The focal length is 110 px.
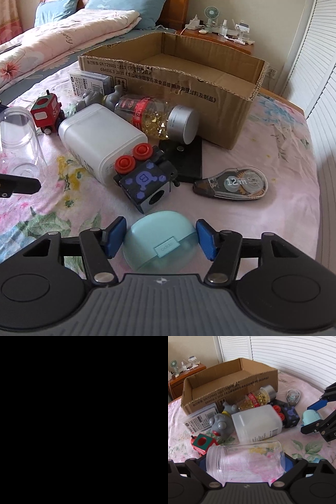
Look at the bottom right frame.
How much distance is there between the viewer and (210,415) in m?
0.224

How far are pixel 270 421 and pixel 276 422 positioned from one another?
1.2cm

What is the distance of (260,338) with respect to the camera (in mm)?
577

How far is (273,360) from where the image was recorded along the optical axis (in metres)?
0.622

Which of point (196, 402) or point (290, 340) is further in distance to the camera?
point (290, 340)

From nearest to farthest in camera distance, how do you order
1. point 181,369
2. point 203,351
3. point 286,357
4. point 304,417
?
1. point 304,417
2. point 286,357
3. point 181,369
4. point 203,351

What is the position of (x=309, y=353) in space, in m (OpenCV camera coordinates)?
(0.272, -0.319, 0.392)

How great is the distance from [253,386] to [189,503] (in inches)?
9.87

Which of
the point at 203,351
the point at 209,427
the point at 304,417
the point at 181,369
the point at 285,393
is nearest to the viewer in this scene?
the point at 304,417

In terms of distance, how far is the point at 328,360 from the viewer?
330mm

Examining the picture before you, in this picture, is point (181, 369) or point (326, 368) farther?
point (181, 369)

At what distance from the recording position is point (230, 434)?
21.4 centimetres

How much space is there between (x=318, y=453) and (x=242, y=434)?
14.4 centimetres

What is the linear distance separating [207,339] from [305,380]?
133.9cm

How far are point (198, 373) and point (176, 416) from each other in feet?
0.623

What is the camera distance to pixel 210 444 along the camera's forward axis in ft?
0.521

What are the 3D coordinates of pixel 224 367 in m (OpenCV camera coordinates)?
(-0.110, -0.220, 0.410)

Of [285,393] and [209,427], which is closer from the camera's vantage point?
[209,427]

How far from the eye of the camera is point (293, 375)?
0.552 metres

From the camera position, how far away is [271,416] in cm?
19.4

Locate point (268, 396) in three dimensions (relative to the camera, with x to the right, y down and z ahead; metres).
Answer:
(0.037, -0.052, 0.240)

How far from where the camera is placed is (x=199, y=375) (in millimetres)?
373

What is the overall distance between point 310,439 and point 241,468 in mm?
154
